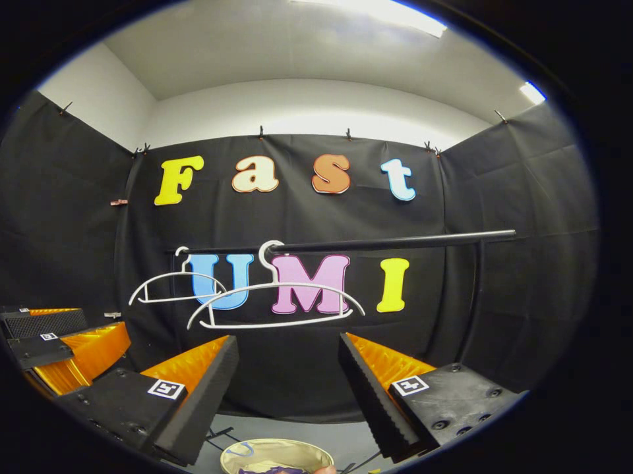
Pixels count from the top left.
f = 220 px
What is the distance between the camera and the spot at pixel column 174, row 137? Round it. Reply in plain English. I'd estimate 100 centimetres.
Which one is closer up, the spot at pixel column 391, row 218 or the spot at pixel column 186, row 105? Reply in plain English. The spot at pixel column 391, row 218 is in front.
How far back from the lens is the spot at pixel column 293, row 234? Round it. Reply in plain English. 94 centimetres from the camera.
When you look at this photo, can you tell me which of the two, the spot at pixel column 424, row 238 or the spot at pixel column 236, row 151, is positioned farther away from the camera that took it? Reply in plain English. The farther one is the spot at pixel column 236, row 151.
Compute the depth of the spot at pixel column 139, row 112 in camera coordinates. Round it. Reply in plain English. Maybe 103 centimetres.
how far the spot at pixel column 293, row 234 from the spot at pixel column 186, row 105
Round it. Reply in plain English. About 164 centimetres.
